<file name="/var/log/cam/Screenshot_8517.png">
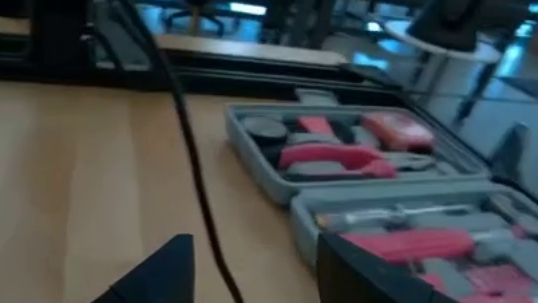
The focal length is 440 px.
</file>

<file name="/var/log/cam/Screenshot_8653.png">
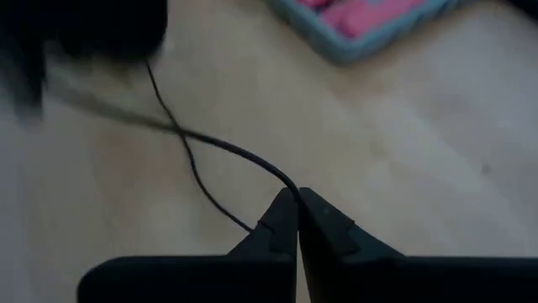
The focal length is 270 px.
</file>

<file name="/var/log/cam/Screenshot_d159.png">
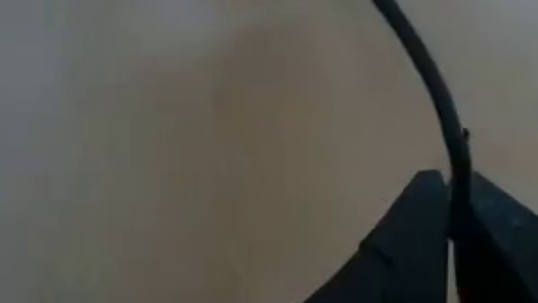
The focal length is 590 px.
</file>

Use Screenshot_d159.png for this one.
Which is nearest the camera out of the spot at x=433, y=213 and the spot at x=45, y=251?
It's the spot at x=433, y=213.
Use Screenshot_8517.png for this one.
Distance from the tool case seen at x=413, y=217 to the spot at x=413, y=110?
Somewhere around 21.1cm.
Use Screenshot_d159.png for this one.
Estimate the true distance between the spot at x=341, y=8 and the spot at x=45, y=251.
Looks like 11.1cm.
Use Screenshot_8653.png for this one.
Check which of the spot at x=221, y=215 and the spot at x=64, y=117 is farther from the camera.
The spot at x=64, y=117 is more distant.
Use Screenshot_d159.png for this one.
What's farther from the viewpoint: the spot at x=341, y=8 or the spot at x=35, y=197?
The spot at x=341, y=8 sits farther back.
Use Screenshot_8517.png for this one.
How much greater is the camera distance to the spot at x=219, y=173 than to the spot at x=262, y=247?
Approximately 5.9cm.
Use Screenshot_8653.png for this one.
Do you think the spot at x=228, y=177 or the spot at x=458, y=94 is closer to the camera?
The closer one is the spot at x=228, y=177.
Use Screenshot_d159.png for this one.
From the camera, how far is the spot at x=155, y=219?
I'd estimate 14.7cm.
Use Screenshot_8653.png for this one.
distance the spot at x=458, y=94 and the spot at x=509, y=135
My estimate is 4.3cm.
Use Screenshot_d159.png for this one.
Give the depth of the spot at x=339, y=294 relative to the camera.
Its depth is about 6.4cm.
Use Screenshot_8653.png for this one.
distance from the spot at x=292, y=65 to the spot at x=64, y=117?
I'd say 17.1cm.
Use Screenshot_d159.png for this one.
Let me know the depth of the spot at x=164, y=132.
Roughly 16.7cm.
